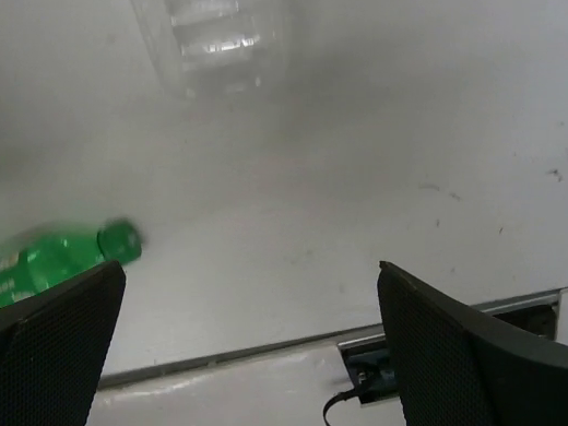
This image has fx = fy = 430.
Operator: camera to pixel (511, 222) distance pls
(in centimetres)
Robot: Roughly 33.1cm from the viewpoint.
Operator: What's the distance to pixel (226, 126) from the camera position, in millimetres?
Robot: Depth: 272mm.
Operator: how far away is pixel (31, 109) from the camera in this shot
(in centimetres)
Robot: The camera is 25.8cm from pixel (31, 109).
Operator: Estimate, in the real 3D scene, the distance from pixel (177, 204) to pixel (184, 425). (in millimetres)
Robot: roughly 320mm
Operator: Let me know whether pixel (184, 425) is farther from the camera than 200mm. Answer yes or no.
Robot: yes
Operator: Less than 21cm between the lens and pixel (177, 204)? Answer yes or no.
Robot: no
